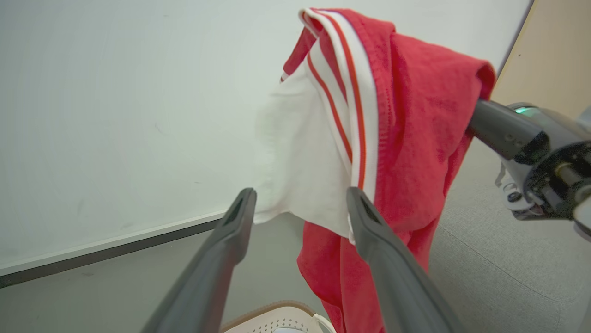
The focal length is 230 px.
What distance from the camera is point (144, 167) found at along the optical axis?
57.3cm

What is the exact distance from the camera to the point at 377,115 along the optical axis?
0.115 metres

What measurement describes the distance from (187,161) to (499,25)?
5.361ft

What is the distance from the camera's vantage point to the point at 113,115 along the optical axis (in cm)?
48.5

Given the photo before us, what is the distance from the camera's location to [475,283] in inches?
14.88

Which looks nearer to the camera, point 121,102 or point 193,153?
point 121,102

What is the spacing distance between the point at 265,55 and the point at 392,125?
22.74 inches

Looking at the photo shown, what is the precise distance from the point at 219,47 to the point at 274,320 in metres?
0.623

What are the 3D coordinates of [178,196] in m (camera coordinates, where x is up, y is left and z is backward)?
(-0.060, 0.347, -0.663)

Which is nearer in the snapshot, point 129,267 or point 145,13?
point 145,13

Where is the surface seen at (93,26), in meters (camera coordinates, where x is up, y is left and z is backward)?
(0.283, 0.384, -0.400)

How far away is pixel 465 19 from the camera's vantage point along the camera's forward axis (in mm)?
940

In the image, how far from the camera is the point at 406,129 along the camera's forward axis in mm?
119

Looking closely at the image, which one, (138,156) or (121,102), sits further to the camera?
(138,156)

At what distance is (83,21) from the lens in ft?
1.278

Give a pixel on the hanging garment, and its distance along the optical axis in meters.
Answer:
(411, 139), 0.119 meters

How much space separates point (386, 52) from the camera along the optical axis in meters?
0.117

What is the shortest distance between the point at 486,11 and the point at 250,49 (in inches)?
46.45
